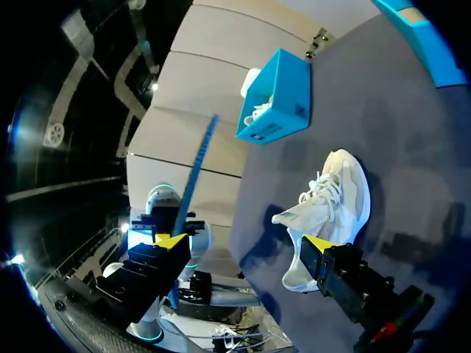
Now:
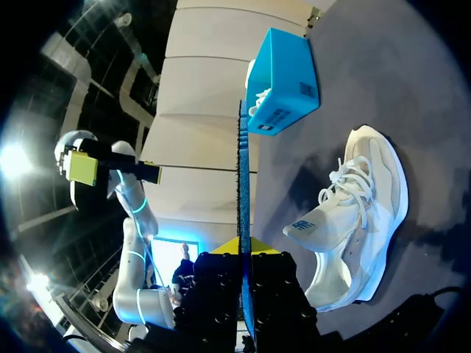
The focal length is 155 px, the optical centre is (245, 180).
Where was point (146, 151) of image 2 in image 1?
[135, 142]
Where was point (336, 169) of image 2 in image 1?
[315, 179]
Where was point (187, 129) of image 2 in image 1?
[178, 125]
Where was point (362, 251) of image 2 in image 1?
[330, 239]
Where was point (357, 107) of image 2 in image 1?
[339, 133]
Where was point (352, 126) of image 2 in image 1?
[332, 149]
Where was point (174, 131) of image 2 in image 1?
[165, 125]
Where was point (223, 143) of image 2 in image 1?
[211, 145]
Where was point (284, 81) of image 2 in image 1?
[283, 101]
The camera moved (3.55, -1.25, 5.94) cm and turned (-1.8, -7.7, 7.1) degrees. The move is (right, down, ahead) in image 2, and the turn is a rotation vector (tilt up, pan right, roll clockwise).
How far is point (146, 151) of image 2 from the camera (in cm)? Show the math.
In image 1: (135, 142)
Lens distortion: too large to triangulate
Depth by eye ≈ 148.3 cm
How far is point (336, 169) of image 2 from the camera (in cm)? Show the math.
In image 1: (315, 179)
Lens distortion: too large to triangulate
Depth by eye ≈ 29.4 cm
